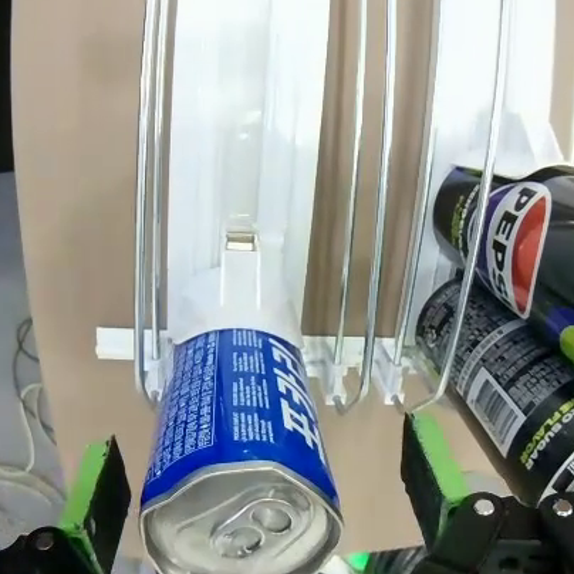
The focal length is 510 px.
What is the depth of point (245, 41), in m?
0.203
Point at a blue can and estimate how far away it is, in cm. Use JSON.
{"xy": [240, 503], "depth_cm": 11.4}
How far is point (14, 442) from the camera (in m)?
1.341
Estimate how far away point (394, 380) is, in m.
0.244
